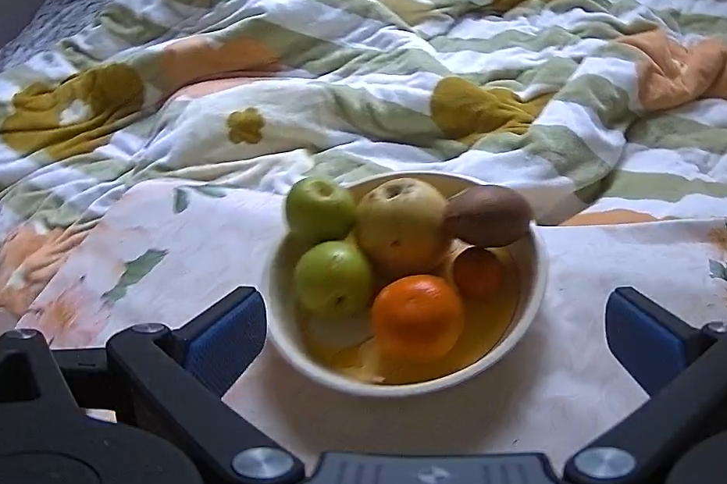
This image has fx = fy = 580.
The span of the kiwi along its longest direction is 5.8 cm.
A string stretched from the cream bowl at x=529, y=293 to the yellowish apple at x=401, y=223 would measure 9.3 cm.
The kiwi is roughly 4.0 cm across.
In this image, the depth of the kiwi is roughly 36.4 cm.
